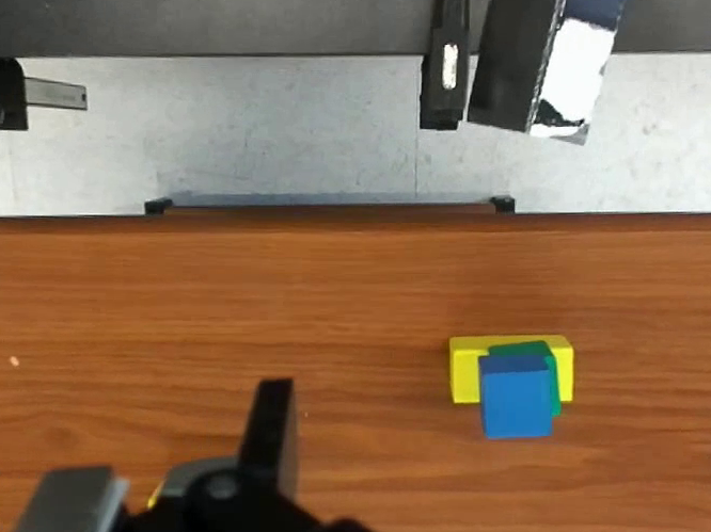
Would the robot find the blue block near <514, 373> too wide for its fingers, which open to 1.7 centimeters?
yes
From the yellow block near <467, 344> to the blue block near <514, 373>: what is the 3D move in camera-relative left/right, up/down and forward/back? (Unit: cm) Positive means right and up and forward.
(1.5, -1.1, -5.3)
